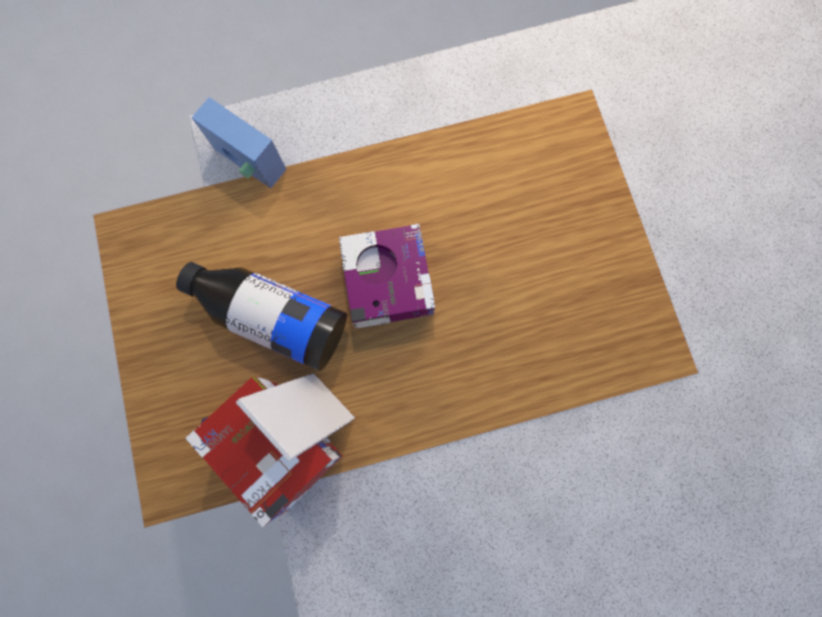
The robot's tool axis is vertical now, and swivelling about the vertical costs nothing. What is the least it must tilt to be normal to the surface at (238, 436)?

0°

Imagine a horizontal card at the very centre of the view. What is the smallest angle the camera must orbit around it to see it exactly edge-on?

78°

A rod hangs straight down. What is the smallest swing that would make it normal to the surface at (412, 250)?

0°

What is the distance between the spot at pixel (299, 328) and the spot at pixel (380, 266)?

9.9 cm

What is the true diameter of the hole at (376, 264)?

3.8 cm

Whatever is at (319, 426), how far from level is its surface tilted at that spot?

71°

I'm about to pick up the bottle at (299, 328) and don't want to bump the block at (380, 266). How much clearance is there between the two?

0.4 cm

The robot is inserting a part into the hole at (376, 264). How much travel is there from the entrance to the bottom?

1.1 cm

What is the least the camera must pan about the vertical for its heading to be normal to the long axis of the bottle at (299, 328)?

24°

